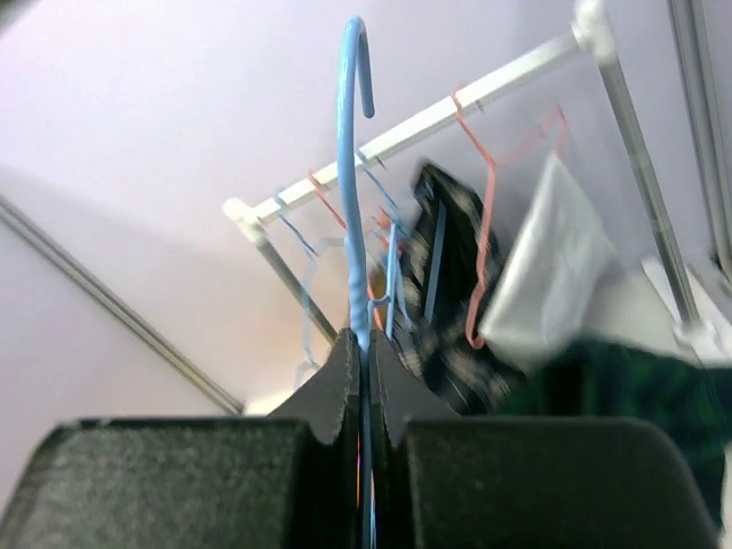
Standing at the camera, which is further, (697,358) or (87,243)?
(87,243)

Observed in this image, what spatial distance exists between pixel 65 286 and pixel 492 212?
91.3 centimetres

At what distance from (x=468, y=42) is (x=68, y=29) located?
0.611 meters

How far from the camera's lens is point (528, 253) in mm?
607

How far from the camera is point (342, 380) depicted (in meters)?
0.096

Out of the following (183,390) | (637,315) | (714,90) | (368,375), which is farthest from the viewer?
(183,390)

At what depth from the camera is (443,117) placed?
508mm

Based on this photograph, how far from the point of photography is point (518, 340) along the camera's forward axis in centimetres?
58.5

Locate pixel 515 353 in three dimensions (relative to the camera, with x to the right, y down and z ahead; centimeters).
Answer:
(19.1, 9.8, 59.0)

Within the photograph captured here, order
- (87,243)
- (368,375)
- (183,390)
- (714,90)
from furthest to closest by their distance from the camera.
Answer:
1. (183,390)
2. (87,243)
3. (714,90)
4. (368,375)

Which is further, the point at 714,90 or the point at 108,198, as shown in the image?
the point at 108,198

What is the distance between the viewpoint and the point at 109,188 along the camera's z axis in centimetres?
85.9

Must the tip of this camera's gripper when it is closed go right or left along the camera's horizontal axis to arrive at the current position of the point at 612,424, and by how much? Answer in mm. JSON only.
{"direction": "right", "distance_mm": 20}

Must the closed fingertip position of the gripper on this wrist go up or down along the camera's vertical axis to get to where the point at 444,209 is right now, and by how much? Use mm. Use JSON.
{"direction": "up", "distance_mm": 126}

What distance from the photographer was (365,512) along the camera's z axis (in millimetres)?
101

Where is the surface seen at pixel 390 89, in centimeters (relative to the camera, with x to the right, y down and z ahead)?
(3.1, -29.7, 70.0)

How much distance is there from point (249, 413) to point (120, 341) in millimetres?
381

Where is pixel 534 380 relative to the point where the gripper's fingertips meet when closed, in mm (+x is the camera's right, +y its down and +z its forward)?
(213, 110, 425)

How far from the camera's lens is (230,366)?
116.6 cm

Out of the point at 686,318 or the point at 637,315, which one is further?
the point at 637,315

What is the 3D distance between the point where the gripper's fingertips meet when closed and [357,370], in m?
0.044

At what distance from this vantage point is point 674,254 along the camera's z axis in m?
0.606

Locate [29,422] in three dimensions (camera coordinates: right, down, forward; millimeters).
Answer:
(-633, 265, 821)

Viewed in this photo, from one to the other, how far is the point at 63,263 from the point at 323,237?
0.582 meters

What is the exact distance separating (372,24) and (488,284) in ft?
1.340

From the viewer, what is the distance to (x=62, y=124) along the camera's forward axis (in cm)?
78.3

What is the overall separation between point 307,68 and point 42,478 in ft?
2.446
